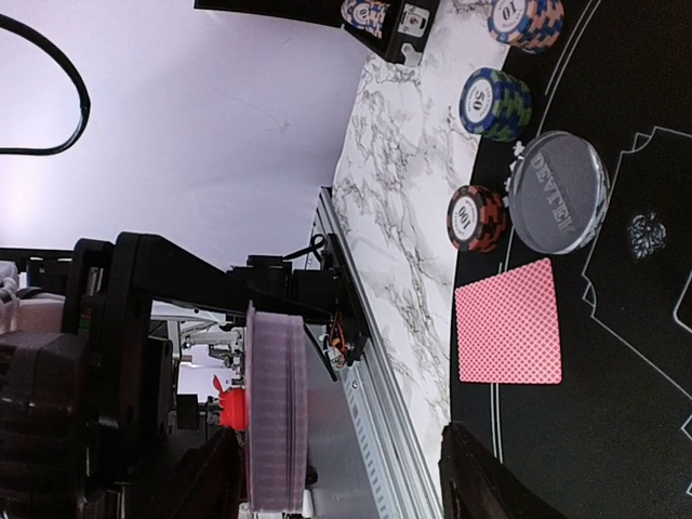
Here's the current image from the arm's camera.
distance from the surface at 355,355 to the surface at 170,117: 44.2 cm
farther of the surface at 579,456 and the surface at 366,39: The surface at 366,39
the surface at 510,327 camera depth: 19.0 cm
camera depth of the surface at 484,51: 21.6 cm
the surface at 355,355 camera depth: 42.3 cm
